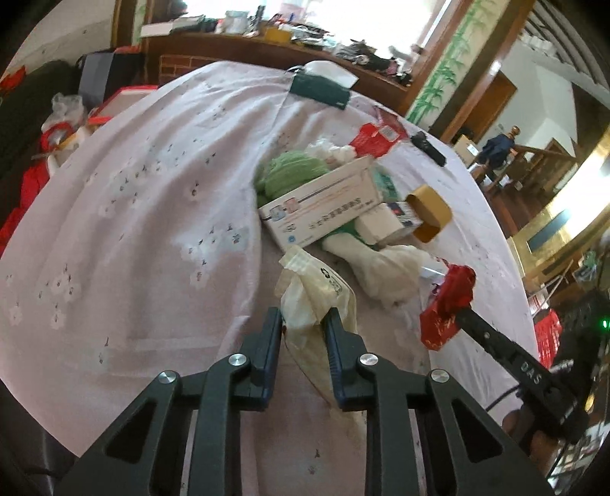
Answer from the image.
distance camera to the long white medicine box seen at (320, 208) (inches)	8.3
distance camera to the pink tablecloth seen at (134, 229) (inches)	7.1
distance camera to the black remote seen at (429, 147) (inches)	20.2
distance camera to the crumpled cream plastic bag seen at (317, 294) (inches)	3.9
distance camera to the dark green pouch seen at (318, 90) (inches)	18.1
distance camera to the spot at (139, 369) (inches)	4.9
